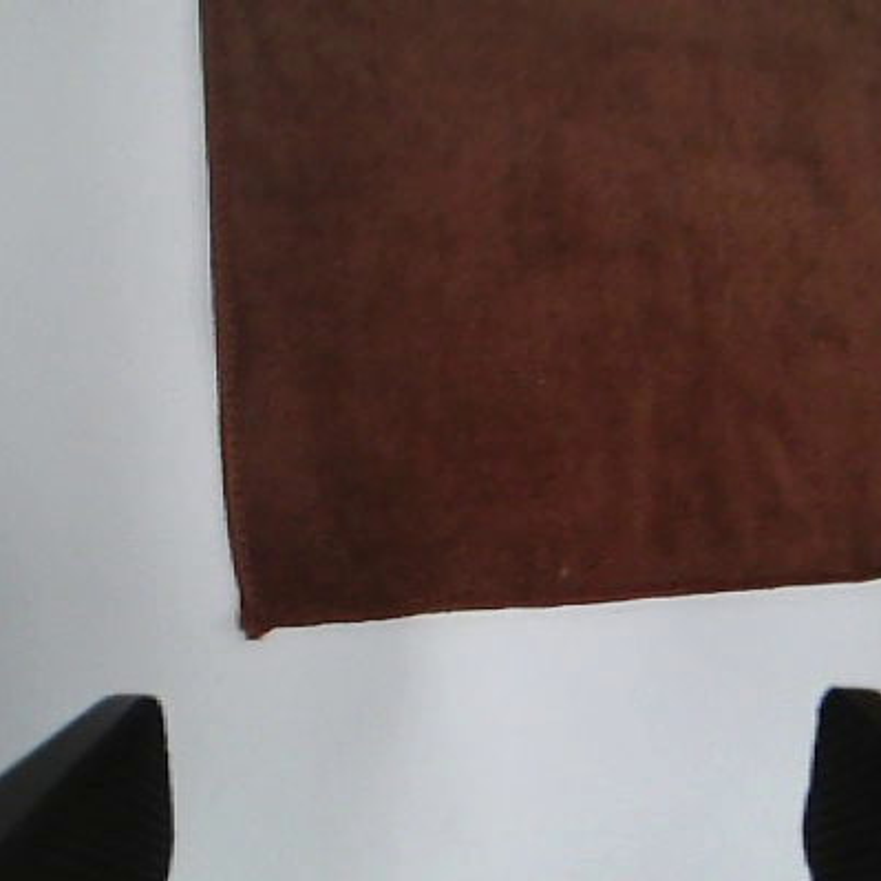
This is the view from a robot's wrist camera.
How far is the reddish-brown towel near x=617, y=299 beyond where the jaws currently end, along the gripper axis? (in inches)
9.1
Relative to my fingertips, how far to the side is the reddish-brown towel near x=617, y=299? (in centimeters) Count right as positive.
4.3
